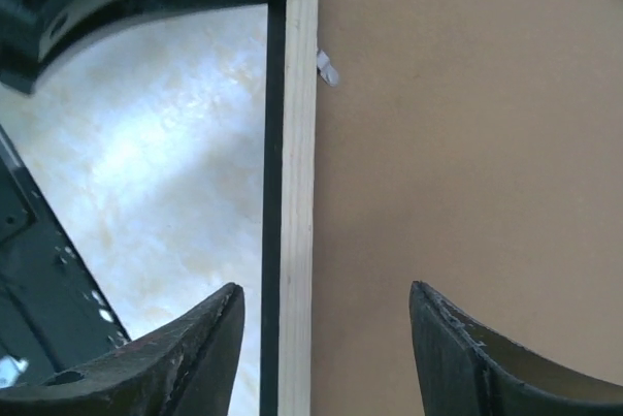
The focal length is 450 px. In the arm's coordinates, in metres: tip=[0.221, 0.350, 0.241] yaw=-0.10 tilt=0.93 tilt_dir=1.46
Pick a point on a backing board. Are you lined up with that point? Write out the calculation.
Backing board: at (479, 184)
Going straight down, the gripper lands at: (326, 282)
Error right in the picture ≈ 0.084 m
Error up in the picture ≈ 0.052 m
Picture right, in the arm's axes = (cos(yaw), sin(yaw)) = (cos(-0.10), sin(-0.10)) = (0.995, -0.100)
Picture up, in the arm's axes = (-sin(yaw), cos(yaw)) = (0.100, 0.995)
Move = error right × picture right + error up × picture up = 0.084 × (0.995, -0.100) + 0.052 × (0.100, 0.995) = (0.089, 0.043) m
Goal = tip + move = (0.221, 0.350) + (0.089, 0.043) = (0.310, 0.393) m
Length of the move = √(0.089² + 0.043²) = 0.099 m
Lined up (within 0.02 m)? 0.099 ≥ 0.02, so no
